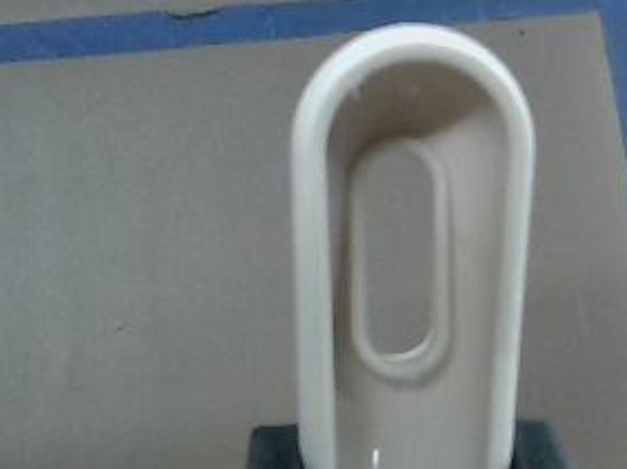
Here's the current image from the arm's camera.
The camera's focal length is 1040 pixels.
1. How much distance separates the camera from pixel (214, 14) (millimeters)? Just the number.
264
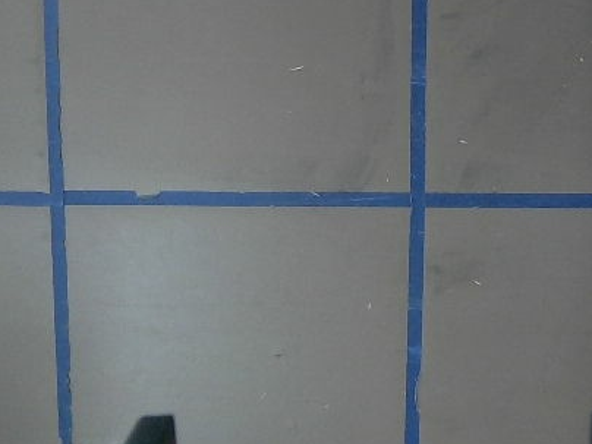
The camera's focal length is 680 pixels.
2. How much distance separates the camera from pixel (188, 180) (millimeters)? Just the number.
461
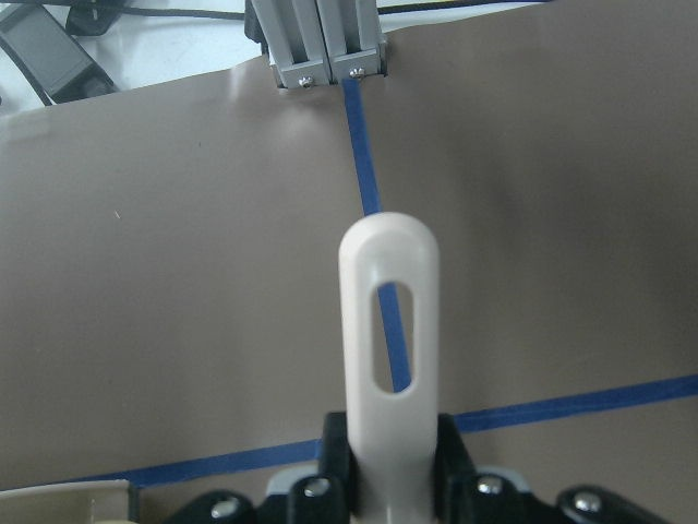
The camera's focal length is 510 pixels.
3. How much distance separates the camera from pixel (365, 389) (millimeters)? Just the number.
131
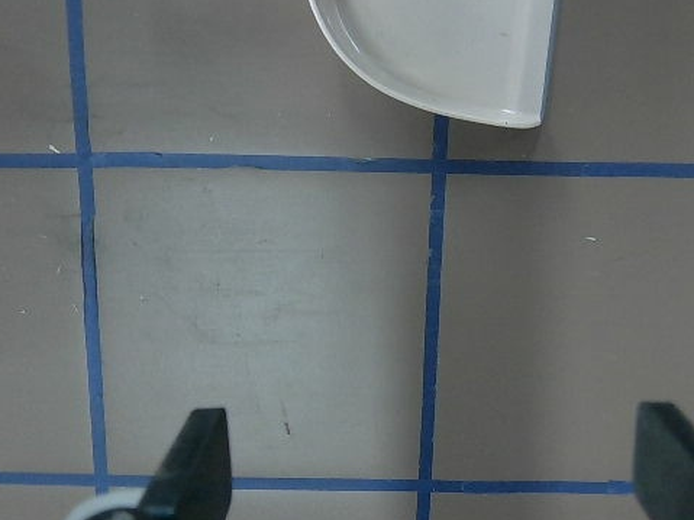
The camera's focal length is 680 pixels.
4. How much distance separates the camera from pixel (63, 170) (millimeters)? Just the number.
465
